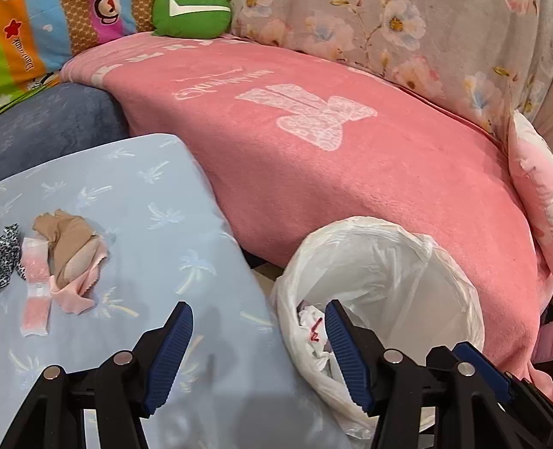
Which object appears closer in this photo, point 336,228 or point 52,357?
point 52,357

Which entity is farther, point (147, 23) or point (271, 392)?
point (147, 23)

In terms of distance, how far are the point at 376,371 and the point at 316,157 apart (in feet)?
1.040

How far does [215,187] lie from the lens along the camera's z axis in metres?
0.479

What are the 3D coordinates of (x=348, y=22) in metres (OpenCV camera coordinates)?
(0.259, -0.694, 0.688)

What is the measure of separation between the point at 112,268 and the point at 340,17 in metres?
0.976

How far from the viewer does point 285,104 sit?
45.3 centimetres

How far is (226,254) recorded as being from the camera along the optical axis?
0.271 metres

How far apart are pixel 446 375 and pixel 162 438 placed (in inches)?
7.79

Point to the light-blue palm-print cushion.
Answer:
(149, 197)

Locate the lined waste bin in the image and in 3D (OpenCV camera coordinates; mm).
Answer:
(447,264), at (223, 49, 288)

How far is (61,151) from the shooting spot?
0.488m

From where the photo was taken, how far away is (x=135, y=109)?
505 mm

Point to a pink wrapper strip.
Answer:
[35,292]

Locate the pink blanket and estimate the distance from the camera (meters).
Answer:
(340, 161), 0.353 meters

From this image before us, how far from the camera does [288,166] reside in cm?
36.6

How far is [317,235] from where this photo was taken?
0.916ft

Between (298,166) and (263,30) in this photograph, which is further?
(263,30)

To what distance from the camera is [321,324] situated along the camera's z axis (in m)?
0.372

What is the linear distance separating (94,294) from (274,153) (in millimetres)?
293

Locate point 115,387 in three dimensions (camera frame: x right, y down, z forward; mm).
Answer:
(-45, 46, 54)
